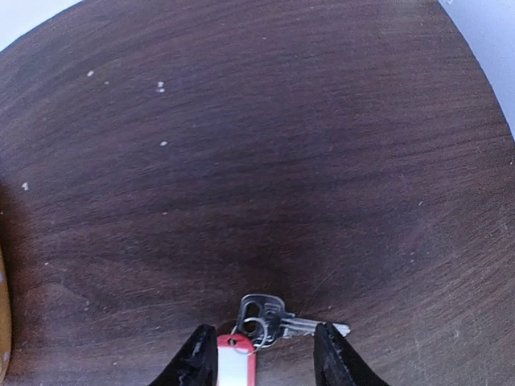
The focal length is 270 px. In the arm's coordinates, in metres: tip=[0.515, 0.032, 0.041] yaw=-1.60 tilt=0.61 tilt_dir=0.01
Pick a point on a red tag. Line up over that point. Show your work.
Red tag: at (236, 357)
Spot straight below the gripper: (267, 319)
Offset right in the picture: about -0.015 m
Offset up in the picture: about -0.019 m
Picture right, in the arm's axes = (cos(yaw), sin(yaw)) = (cos(-1.60), sin(-1.60)) = (-0.029, -1.000)
Picture up, in the arm's axes = (-sin(yaw), cos(yaw)) = (1.000, -0.029)
Move = offset right * picture right + offset up * picture up = -0.015 * (-0.029, -1.000) + (-0.019) * (1.000, -0.029) = (-0.019, 0.016) m
Target = tip + move = (0.515, 0.032) + (-0.019, 0.016) = (0.496, 0.048) m
Distance to move = sqrt((-0.019)^2 + 0.016^2) = 0.025 m
Lined up already (within 0.02 m)? 0.025 >= 0.02, so no
